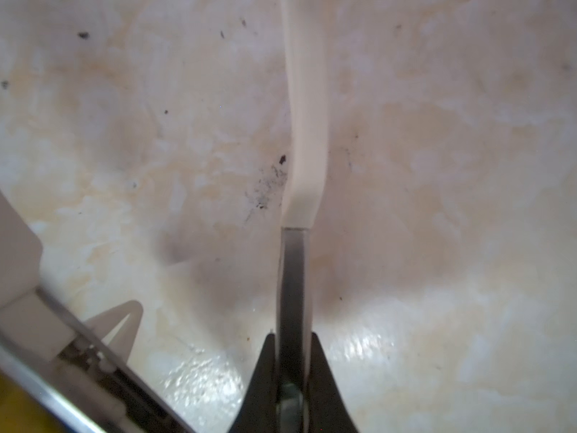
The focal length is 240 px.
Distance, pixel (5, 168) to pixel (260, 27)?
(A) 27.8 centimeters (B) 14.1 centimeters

B

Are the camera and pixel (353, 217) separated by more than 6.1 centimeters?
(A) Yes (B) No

A

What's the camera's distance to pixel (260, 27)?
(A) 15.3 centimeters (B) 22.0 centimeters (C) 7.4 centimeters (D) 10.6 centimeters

D

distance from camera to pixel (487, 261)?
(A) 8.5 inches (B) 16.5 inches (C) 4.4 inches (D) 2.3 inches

C

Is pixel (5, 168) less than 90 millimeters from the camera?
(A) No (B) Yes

A

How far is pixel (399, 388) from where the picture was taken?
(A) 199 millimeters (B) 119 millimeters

B

